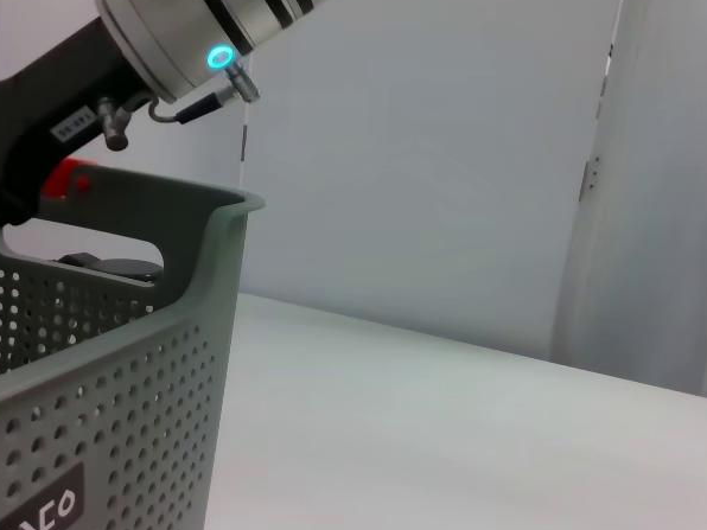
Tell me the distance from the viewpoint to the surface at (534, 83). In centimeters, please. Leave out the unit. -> 77.6
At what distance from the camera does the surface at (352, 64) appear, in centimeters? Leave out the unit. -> 81.9
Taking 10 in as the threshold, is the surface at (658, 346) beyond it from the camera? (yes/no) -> yes
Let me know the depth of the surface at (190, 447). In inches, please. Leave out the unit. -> 13.0
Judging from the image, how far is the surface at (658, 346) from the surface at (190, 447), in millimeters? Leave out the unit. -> 715
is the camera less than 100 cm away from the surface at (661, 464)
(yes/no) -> yes
